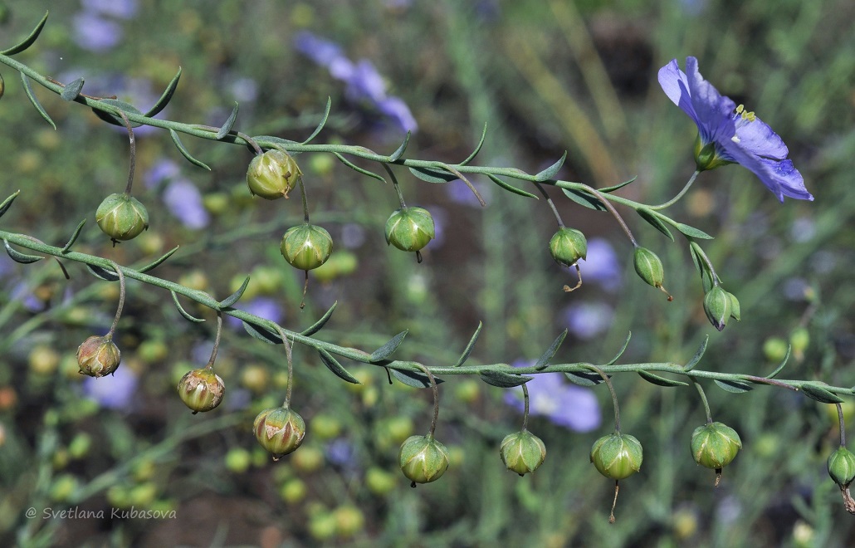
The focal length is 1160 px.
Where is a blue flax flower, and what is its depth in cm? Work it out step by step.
Location: (731, 133)
Opposite edges: (659, 69), (811, 199)
Size in the image = √((811 - 659)² + (199 - 69)²) = 200 px
Physical size ≈ 2.5 cm
Depth = focal length · physical size / size in the image = 1160 · 2.5 / 200 = 14.5 cm
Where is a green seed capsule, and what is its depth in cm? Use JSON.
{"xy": [272, 174], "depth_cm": 13.3}
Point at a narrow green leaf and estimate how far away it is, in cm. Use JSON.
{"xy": [35, 100], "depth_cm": 13.8}
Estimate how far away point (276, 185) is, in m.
0.133
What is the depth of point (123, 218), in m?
0.137
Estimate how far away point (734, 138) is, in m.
0.147
